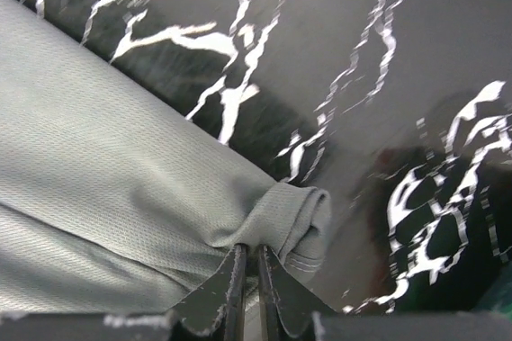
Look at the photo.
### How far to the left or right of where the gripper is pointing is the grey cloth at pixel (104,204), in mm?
left by 56

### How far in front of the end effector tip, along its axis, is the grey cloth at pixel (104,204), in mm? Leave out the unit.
7

